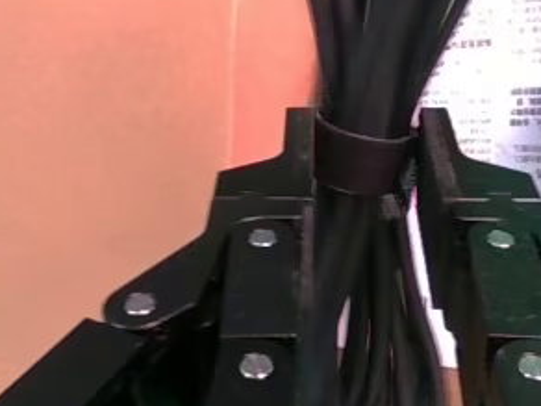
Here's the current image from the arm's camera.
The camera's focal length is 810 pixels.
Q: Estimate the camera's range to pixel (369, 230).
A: That's 6.3 in.
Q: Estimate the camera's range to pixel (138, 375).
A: That's 4.1 in.
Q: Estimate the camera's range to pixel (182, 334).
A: That's 4.4 in.
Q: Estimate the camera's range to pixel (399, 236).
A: That's 6.4 in.
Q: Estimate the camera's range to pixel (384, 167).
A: That's 6.1 in.
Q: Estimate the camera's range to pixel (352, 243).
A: That's 6.3 in.
